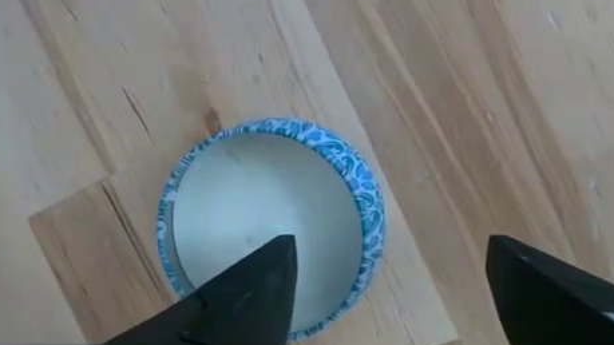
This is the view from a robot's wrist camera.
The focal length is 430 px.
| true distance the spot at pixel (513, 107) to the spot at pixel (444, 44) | 2.9 centimetres. |
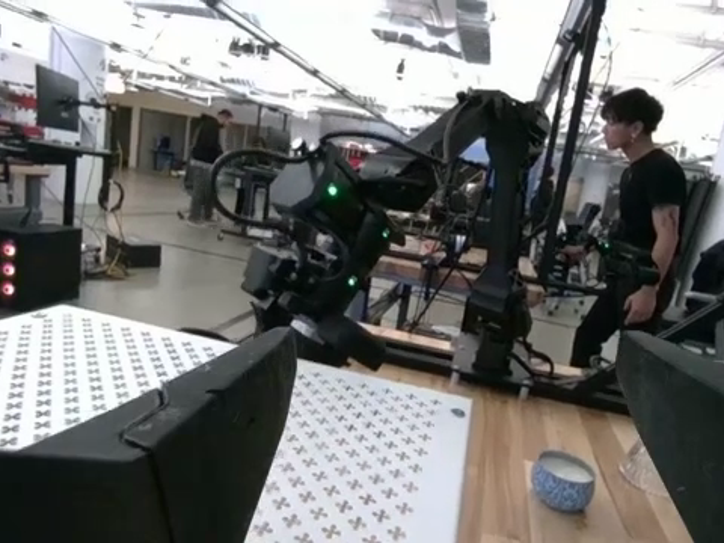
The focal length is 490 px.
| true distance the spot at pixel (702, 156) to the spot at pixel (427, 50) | 296.8 centimetres. |
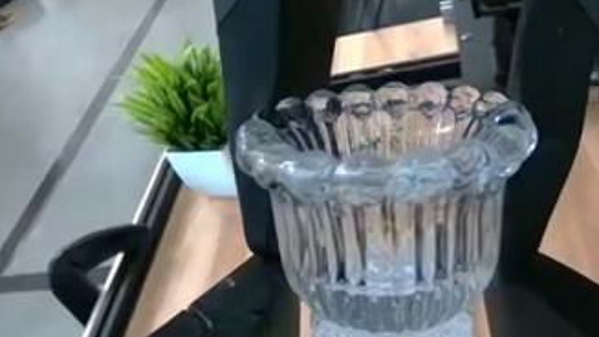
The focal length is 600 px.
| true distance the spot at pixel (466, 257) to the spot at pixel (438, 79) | 54.7 centimetres. |
